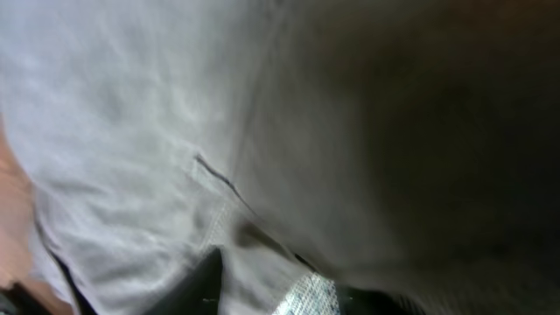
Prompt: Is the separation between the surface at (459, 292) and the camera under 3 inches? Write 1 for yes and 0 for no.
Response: 0

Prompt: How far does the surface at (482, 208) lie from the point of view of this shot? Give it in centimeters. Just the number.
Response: 10.6

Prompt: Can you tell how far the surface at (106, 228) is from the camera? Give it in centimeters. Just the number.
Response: 23.7

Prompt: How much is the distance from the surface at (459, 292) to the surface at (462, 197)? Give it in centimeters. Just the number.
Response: 4.3

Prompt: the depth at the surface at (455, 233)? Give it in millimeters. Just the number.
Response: 113

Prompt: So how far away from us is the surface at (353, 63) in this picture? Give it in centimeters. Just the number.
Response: 11.1

